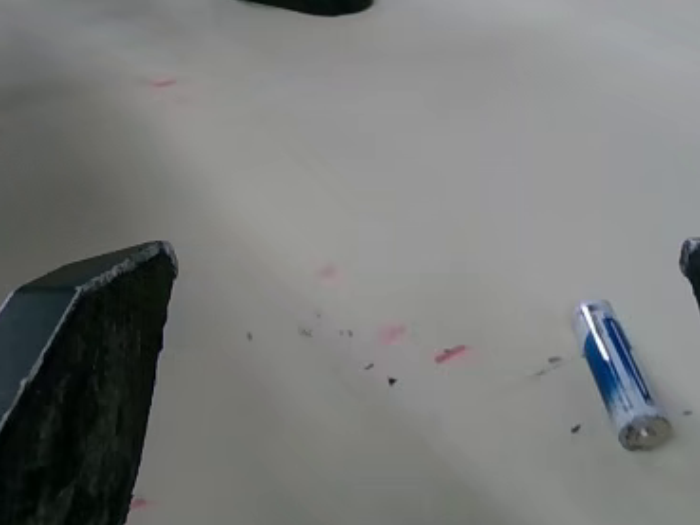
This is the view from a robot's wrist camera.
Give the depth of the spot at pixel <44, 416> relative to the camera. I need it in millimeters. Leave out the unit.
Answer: 64
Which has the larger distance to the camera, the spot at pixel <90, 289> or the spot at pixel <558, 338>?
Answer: spot at pixel <558, 338>
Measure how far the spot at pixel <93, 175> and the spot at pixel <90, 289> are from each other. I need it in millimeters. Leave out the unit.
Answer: 242
